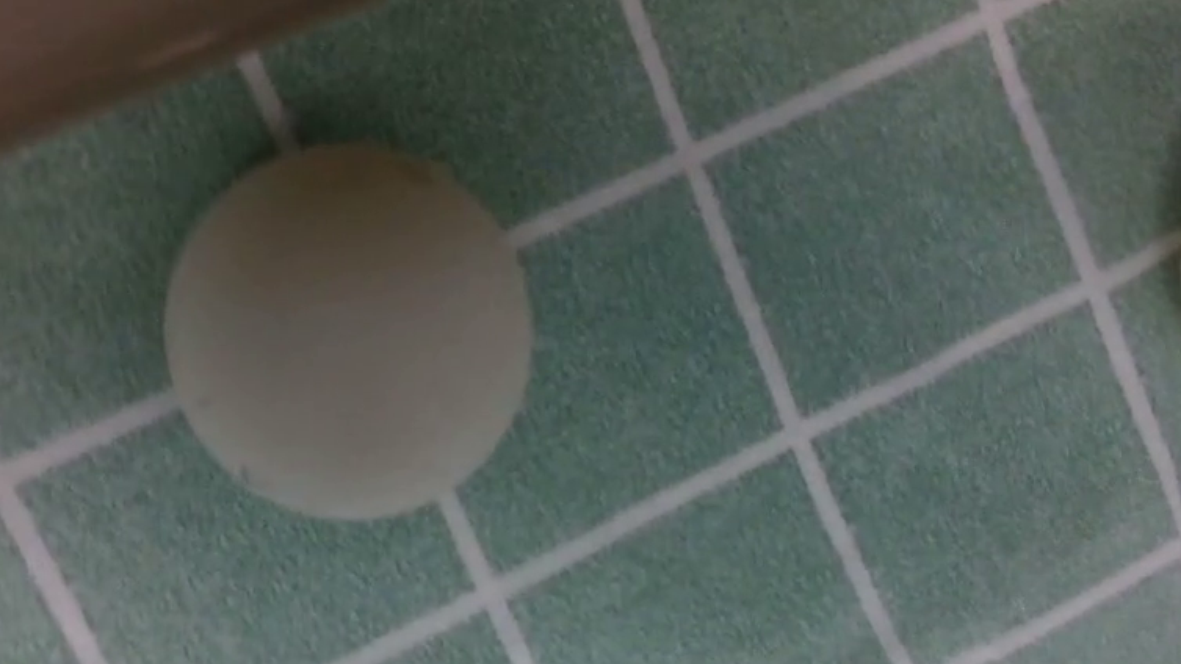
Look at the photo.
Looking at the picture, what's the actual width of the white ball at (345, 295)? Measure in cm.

Just about 3.9 cm.

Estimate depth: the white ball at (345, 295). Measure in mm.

Close to 140 mm.

